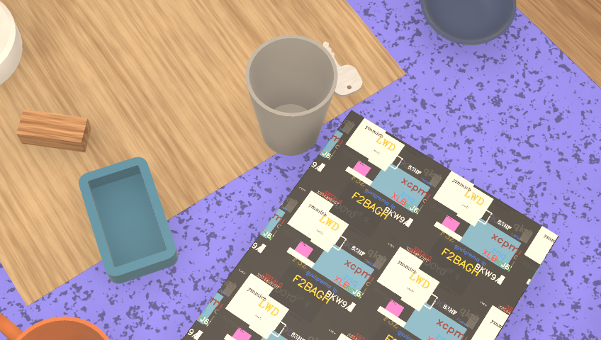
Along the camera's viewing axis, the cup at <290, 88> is 909 millimetres out.
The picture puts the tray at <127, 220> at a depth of 885 millimetres.
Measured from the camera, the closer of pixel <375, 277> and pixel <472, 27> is pixel <375, 277>.
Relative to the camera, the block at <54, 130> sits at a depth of 898 millimetres.
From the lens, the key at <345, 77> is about 942 millimetres away.
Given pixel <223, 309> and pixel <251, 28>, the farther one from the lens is pixel <251, 28>.
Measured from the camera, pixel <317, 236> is 828 millimetres away.
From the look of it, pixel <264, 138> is 911 millimetres from the camera.
